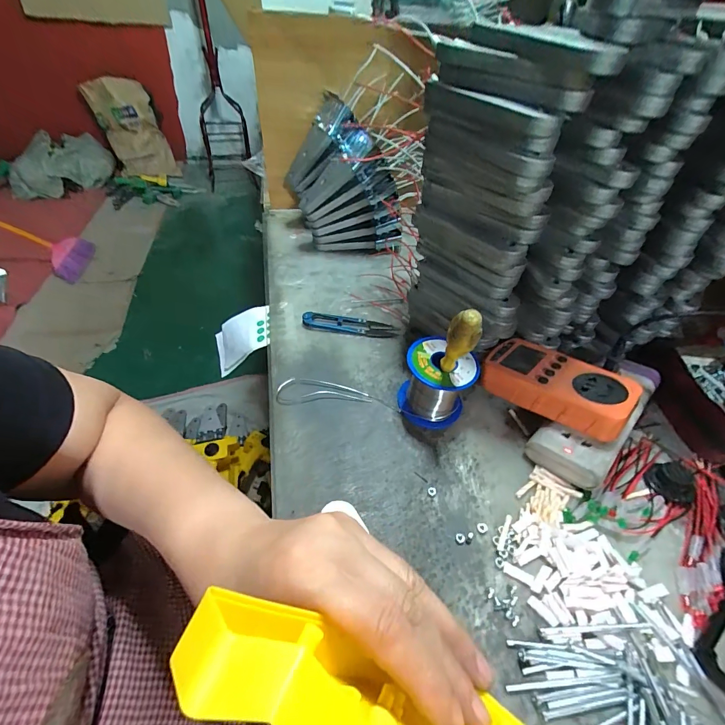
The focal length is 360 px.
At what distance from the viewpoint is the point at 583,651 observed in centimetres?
23.4

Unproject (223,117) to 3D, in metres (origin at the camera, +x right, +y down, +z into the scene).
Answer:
(-0.792, -1.400, 2.068)

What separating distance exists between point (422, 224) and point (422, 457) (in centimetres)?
21.8

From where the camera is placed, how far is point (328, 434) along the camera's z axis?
0.34 m

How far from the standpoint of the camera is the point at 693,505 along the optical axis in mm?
313

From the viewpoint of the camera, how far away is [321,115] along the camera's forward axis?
1.714 feet

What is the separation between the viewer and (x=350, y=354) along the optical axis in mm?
418

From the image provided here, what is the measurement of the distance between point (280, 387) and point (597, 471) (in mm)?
294

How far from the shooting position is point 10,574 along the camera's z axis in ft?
0.57

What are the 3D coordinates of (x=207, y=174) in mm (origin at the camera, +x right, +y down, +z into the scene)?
(-989, -1206, 2318)

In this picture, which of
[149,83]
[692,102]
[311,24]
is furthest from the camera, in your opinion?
[149,83]

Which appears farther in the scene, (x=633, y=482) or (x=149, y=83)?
(x=149, y=83)

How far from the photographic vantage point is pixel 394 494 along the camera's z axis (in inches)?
12.09

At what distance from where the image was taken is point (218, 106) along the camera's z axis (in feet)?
6.67

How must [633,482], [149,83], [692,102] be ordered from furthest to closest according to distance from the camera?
1. [149,83]
2. [633,482]
3. [692,102]

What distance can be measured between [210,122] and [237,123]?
0.506ft

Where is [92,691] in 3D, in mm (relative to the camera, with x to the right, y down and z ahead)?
(-175, 213, 235)

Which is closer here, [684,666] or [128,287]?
[684,666]

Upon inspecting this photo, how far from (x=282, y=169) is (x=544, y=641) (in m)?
0.67

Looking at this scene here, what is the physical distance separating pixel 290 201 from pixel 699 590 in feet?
2.38

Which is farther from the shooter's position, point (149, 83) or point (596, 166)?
point (149, 83)

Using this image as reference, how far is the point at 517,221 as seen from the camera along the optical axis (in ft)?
0.95

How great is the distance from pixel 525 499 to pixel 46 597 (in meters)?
0.33
